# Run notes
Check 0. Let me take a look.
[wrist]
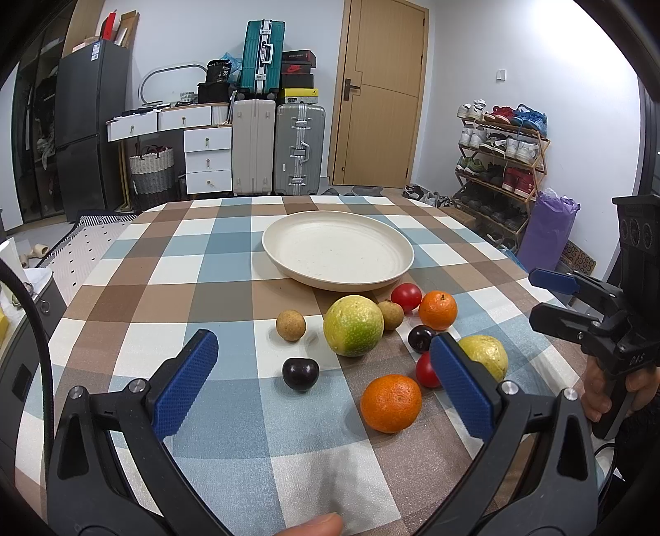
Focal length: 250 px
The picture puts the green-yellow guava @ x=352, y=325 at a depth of twenty centimetres.
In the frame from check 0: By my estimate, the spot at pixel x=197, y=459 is twelve centimetres from the camera.
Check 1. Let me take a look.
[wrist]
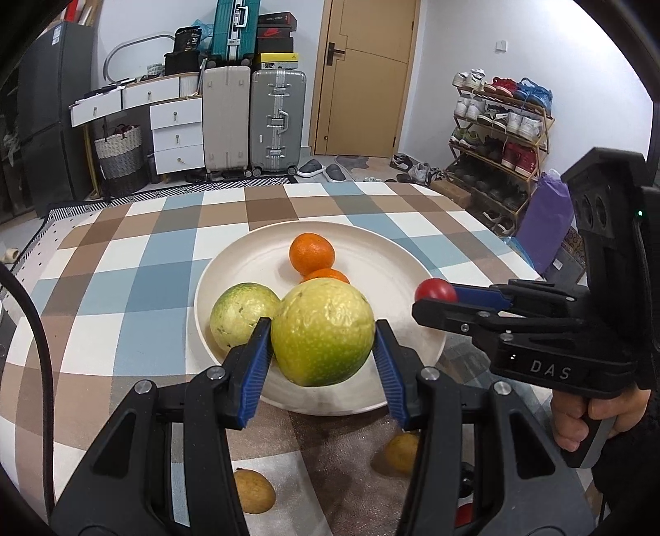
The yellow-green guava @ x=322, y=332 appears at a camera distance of ten centimetres.
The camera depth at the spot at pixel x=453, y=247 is thirty-six centimetres.
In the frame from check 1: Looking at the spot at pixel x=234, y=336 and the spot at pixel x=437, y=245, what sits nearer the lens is the spot at pixel x=234, y=336.
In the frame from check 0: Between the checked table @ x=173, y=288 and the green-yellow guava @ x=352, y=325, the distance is twenty-four centimetres.
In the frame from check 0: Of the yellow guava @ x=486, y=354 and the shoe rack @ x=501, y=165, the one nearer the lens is the yellow guava.
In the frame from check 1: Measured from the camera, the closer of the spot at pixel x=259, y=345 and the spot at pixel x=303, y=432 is the spot at pixel x=259, y=345.
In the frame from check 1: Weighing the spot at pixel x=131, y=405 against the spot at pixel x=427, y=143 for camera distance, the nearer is the spot at pixel x=131, y=405.
